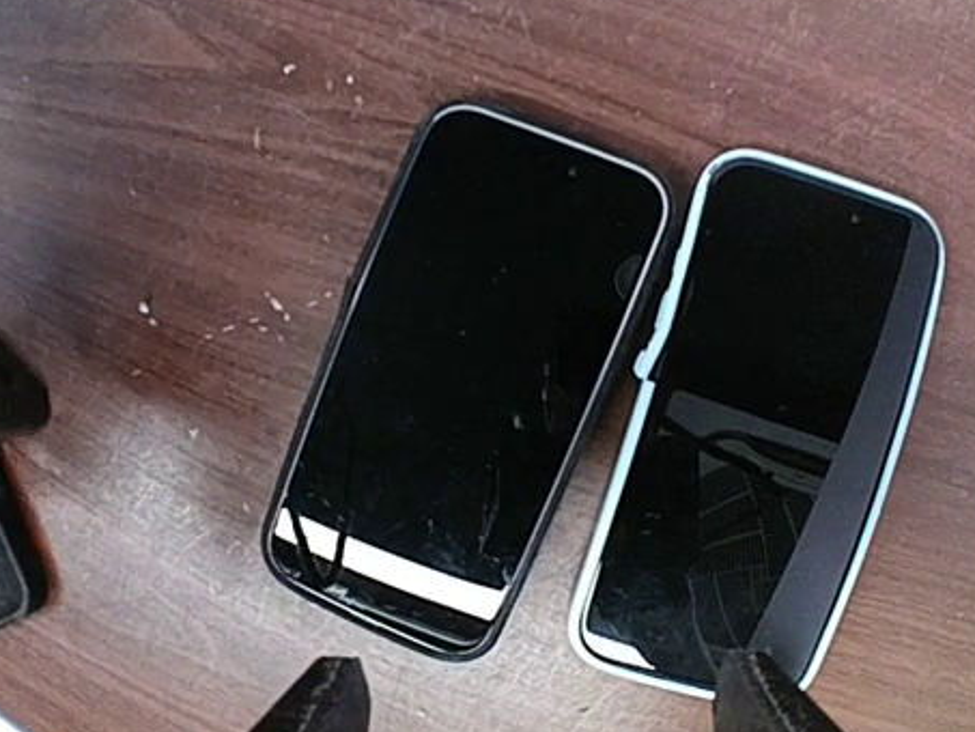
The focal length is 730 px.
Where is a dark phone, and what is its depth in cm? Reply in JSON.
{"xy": [465, 367], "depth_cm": 19.5}
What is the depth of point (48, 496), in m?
0.21
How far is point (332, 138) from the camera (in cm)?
21.3
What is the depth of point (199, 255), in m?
0.21
